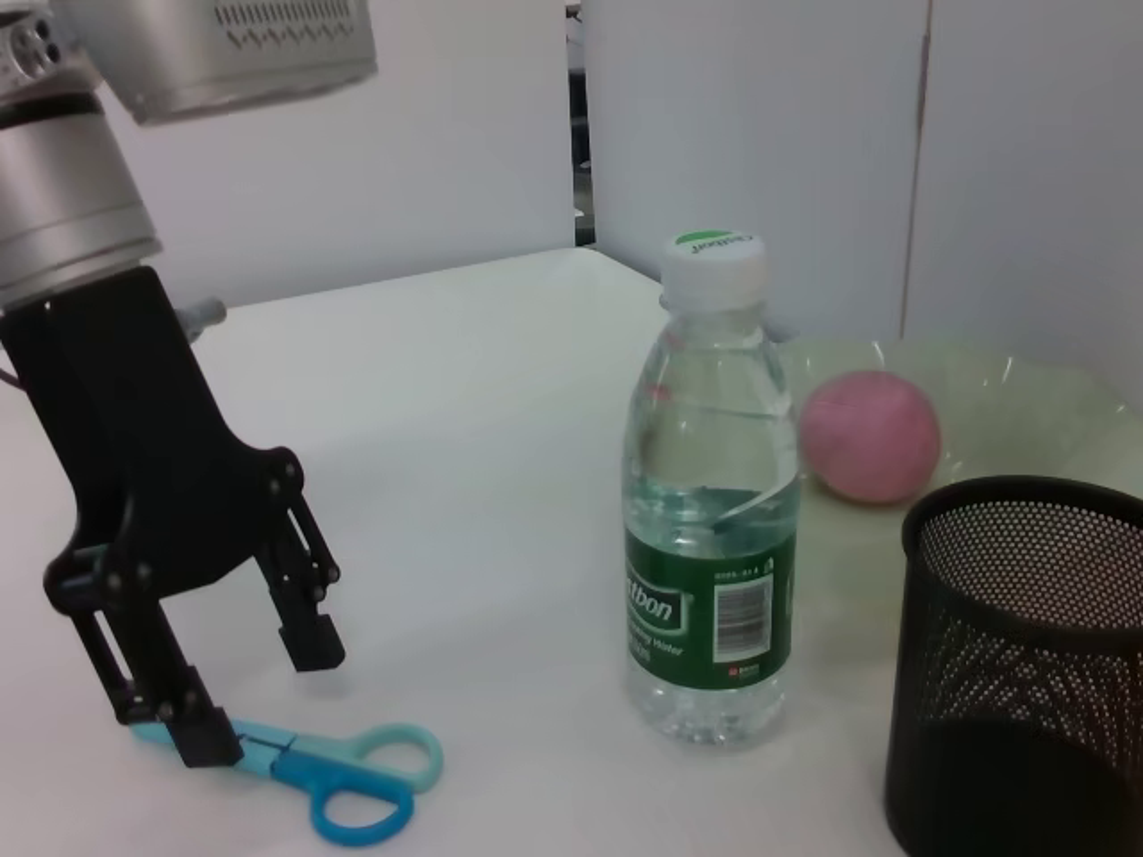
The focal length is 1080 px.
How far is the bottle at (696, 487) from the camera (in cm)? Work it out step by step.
Real size ≈ 5.7 cm
Opposite edges: (624, 487), (799, 487)
Size in the image = 799 − 624 = 175 px
Distance from the camera = focal length × real size ÷ size in the image = 1080 × 5.7 ÷ 175 = 35.2 cm
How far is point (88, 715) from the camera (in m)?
0.42
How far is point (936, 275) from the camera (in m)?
0.59
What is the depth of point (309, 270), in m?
0.88
